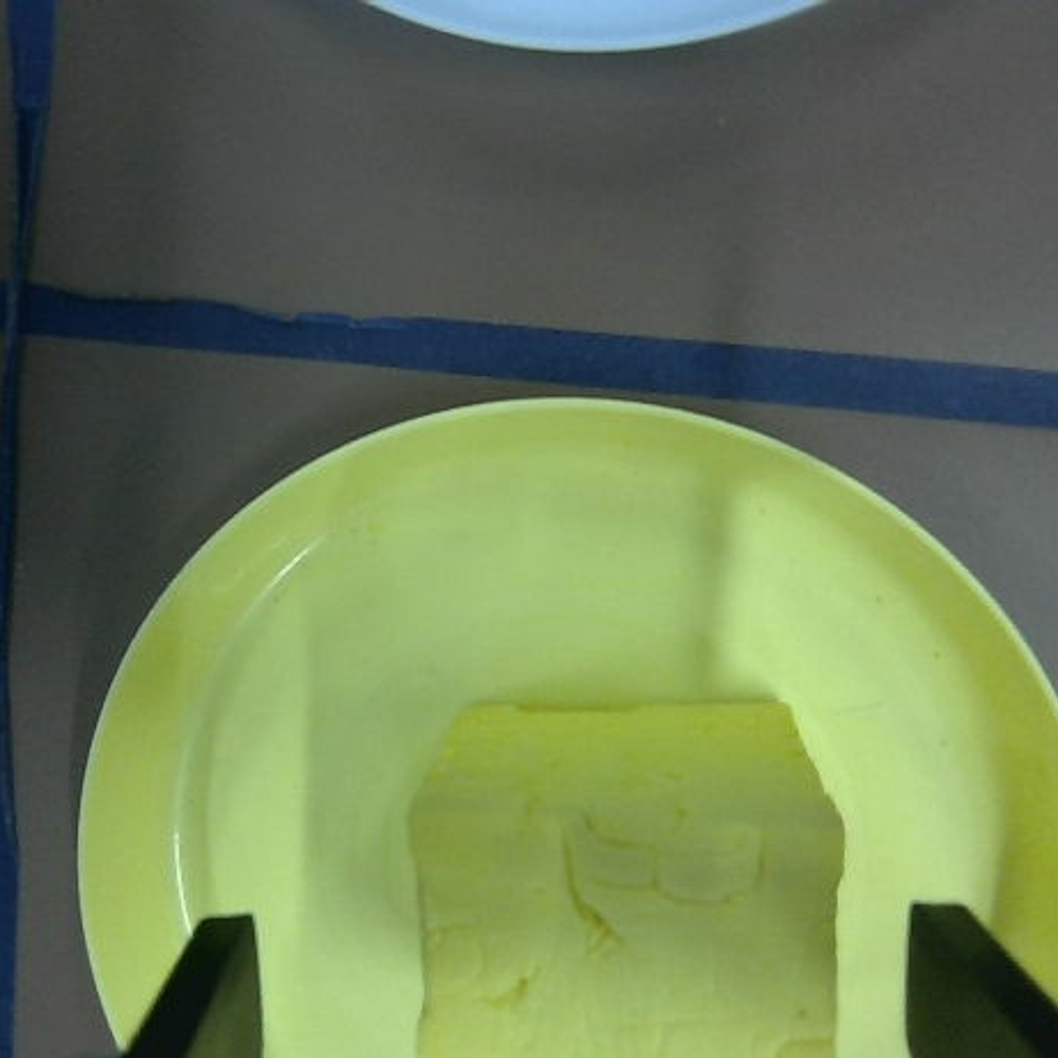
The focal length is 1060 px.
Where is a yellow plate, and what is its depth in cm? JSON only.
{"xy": [262, 689], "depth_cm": 22.1}
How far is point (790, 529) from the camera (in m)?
0.202
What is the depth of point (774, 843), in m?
0.165
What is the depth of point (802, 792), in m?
0.177
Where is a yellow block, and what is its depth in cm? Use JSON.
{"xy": [627, 893], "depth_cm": 16.7}
